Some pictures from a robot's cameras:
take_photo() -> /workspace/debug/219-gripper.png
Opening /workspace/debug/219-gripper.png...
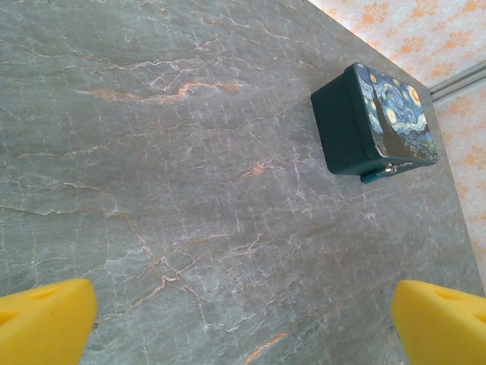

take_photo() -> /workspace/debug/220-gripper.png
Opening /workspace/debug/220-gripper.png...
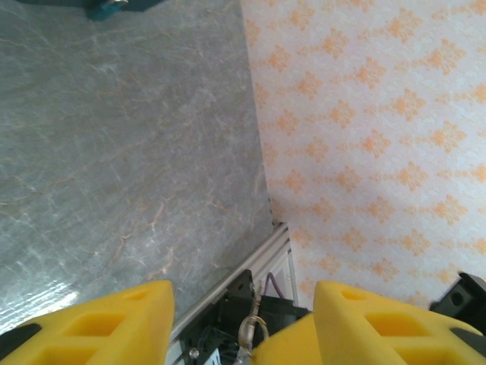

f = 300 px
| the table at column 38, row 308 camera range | 26 cm. |
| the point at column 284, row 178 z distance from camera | 73 cm. |
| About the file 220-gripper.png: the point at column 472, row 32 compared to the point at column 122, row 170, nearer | The point at column 122, row 170. |
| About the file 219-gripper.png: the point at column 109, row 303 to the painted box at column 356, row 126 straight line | 32 cm. |
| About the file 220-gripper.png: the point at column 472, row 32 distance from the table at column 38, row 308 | 72 cm. |
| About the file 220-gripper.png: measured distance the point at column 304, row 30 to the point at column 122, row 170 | 50 cm. |
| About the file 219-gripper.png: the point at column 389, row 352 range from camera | 37 cm. |
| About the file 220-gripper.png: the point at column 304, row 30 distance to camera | 63 cm. |
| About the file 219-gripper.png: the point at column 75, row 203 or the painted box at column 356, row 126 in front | The point at column 75, row 203. |
